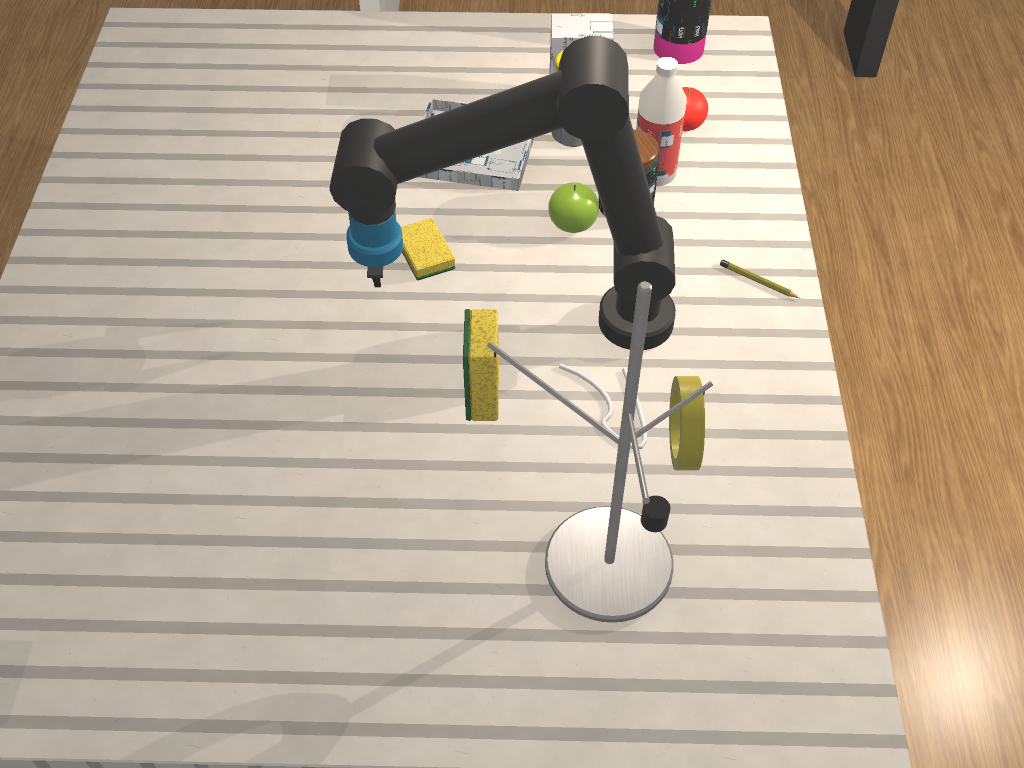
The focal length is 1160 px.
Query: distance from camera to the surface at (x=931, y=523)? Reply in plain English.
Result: The surface at (x=931, y=523) sits 7.3 ft from the camera.
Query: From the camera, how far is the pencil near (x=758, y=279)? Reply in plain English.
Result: The pencil near (x=758, y=279) appears at a camera distance of 5.5 ft.
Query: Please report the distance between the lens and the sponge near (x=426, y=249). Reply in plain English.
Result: The z-distance from the camera to the sponge near (x=426, y=249) is 5.6 ft.
